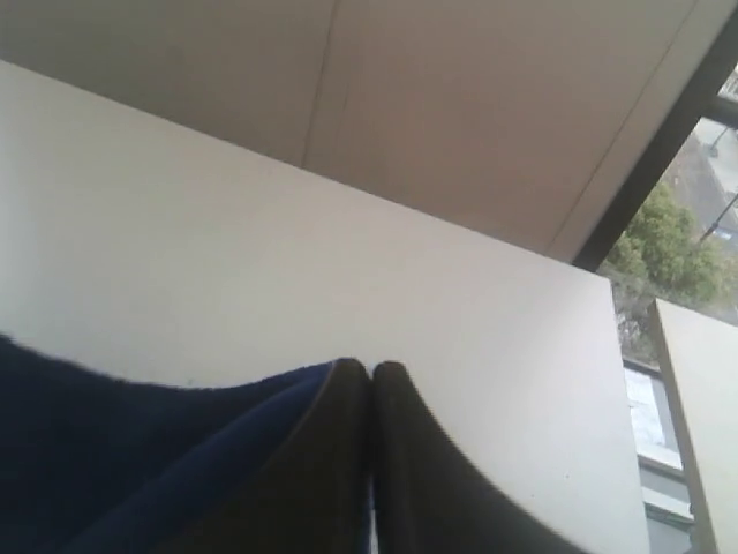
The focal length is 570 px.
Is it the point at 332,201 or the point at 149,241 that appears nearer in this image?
the point at 149,241

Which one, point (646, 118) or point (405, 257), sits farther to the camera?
point (646, 118)

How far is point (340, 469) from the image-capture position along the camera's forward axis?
0.253ft

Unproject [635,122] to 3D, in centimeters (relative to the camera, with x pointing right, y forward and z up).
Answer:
(47.4, 101.5, 22.9)

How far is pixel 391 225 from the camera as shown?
786 mm

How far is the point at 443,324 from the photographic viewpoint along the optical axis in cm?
66.0

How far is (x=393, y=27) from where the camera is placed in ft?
3.18

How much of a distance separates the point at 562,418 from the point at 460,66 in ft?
2.10

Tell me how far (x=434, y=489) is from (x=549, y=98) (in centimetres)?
103.8

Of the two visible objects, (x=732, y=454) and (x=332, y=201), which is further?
(x=332, y=201)

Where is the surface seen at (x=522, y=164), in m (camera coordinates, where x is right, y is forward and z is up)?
(0.304, 1.117, 0.173)

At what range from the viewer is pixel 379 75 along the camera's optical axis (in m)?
1.03

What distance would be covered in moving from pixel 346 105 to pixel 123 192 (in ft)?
1.63

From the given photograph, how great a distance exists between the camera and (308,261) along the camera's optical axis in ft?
2.27

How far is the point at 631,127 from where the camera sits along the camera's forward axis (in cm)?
102.3

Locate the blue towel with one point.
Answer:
(128, 451)

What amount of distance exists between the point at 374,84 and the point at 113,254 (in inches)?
23.51

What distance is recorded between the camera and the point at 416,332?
2.103 ft
